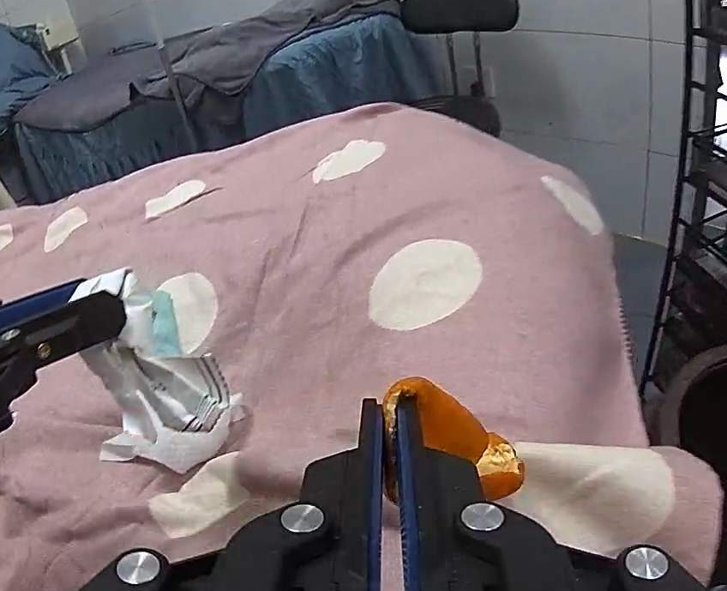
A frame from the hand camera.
### Calculate the distance from pixel (267, 327) to pixel (213, 385). [centimeters]
around 16.5 cm

### Estimate the camera's range to pixel (267, 327). [centimeters]
around 36.0 cm

### If I'm looking through this camera, how far away is pixel (255, 247)? [centimeters]
around 39.4 cm

### Tell me the distance from the viewpoint to pixel (201, 146). [centimeters]
around 105.1 cm

### Which would the camera see as farther away: pixel (645, 264) or pixel (213, 385)?
pixel (645, 264)

### Check whether the distance from the camera to pixel (723, 93) is below 30 cm.
no

